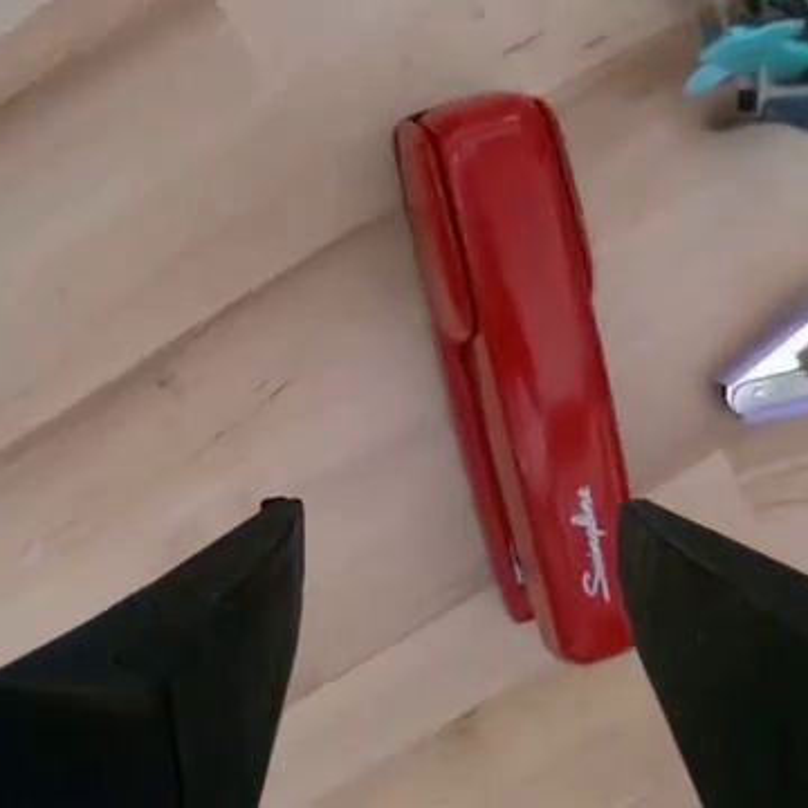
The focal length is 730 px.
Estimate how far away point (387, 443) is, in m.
0.249
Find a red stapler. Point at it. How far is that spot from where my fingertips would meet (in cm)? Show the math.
Where the fingertips would meet: pixel (468, 538), depth ~ 11.0 cm
Red stapler: pixel (492, 203), depth ~ 18.4 cm
Forward = object depth - fingertip depth = 18.4 - 11.0 = 7.4 cm
Right of the fingertips ~ 1.3 cm
Down from the fingertips ~ -7.2 cm
Distance = sqrt(forward**2 + right**2 + down**2) = sqrt(7.4**2 + 1.3**2 + (-7.2)**2) = 10.4 cm
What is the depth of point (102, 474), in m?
0.235
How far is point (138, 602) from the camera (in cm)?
7.2
